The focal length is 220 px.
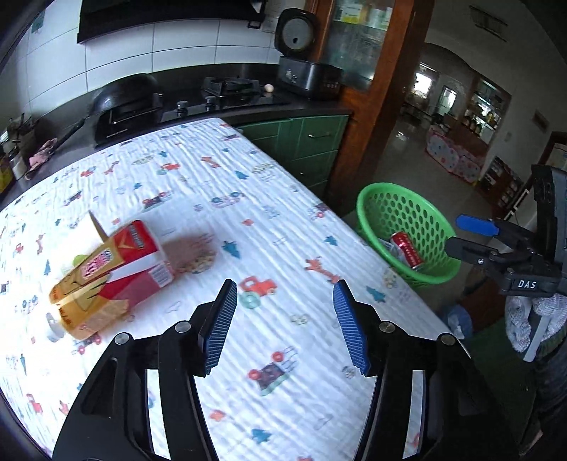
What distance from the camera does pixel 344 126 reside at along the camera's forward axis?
1019 mm

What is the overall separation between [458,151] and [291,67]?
3.55 metres

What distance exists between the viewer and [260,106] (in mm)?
722

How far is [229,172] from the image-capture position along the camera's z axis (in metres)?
0.37

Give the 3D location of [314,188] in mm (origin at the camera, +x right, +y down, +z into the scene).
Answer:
(167, -237, 1250)

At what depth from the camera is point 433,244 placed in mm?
461

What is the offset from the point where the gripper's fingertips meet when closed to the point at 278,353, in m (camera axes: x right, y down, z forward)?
(-0.006, 0.087, 0.060)

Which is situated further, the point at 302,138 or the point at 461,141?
the point at 461,141

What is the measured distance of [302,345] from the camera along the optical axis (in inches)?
7.85

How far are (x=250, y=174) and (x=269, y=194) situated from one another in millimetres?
65

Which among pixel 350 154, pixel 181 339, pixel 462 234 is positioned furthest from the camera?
pixel 462 234

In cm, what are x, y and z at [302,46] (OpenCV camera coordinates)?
(9.5, -101.2, 90.3)

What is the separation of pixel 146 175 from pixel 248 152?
0.21 m

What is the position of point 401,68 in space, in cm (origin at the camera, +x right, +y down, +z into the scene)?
(56.4, -78.0, 73.7)

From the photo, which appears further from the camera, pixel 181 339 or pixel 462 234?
pixel 462 234

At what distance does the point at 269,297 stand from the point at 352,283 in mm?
106

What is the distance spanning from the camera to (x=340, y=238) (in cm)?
30.9

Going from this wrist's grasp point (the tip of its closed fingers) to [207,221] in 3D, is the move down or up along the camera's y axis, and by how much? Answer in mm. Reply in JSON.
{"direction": "up", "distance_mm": 46}

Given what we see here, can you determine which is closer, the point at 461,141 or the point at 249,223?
the point at 249,223

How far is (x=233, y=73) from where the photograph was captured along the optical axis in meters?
0.94

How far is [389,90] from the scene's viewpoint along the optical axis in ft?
2.67

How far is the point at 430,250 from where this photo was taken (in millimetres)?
468

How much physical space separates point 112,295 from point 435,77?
5.90 meters

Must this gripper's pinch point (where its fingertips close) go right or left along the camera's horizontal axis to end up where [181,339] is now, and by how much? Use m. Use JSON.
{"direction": "left", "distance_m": 0.037}

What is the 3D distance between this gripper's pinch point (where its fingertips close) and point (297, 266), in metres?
0.14

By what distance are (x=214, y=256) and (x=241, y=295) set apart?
6.0cm

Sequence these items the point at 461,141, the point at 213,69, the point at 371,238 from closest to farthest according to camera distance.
1. the point at 371,238
2. the point at 213,69
3. the point at 461,141
